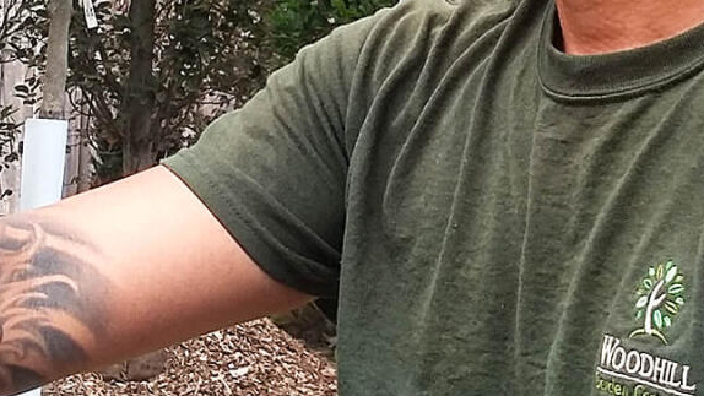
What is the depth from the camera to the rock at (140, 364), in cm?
624.2
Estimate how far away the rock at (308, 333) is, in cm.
721.9
